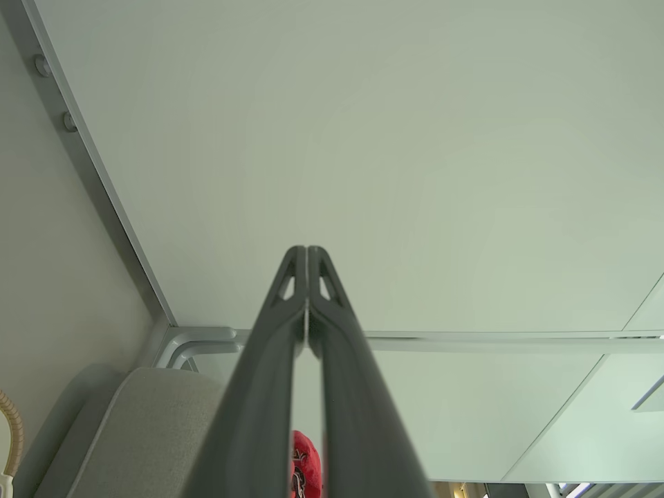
the spot at pixel (22, 365) vs the spot at pixel (131, 193) closest: The spot at pixel (22, 365)
the spot at pixel (457, 298) camera depth: 31 in
range offset the spot at pixel (570, 407) behind the spot at pixel (123, 462): 19 in
depth reading for the spot at pixel (577, 431): 42 in
range to the spot at pixel (211, 99): 20 in
distance from the spot at pixel (457, 298) to the spot at pixel (211, 99): 25 in
measured distance the spot at pixel (22, 365) to the spot at pixel (123, 462): 9 in
